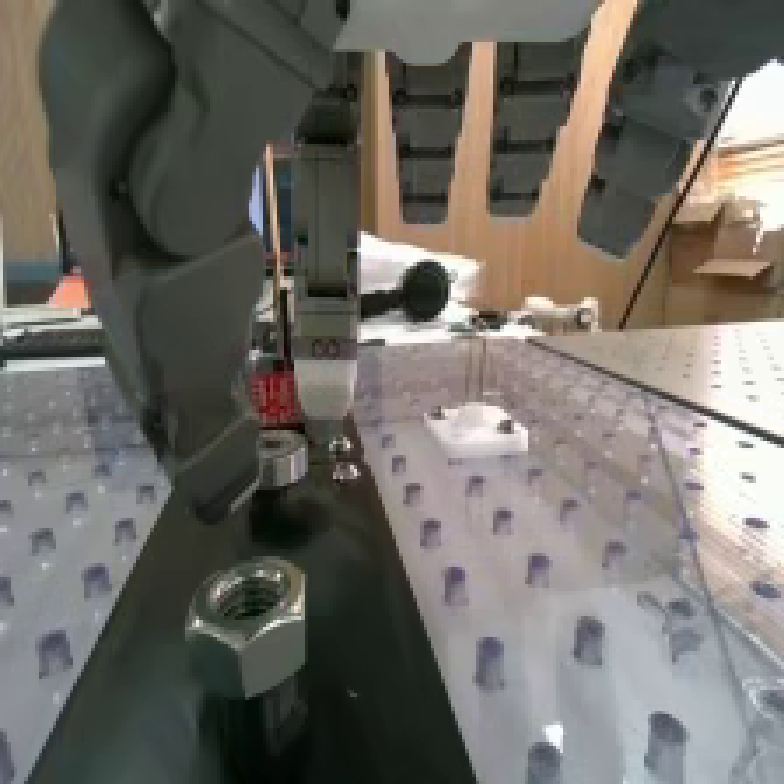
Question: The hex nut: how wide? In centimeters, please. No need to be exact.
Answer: 2

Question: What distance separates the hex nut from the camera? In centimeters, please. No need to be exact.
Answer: 7

